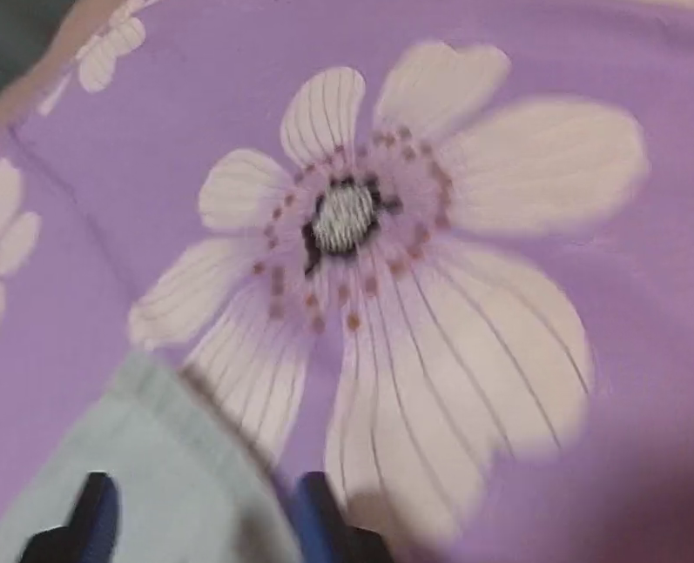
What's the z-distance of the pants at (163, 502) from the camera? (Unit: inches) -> about 6.8 inches
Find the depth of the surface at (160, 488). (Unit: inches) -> about 7.0 inches
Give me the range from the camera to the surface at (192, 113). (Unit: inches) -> about 15.6 inches
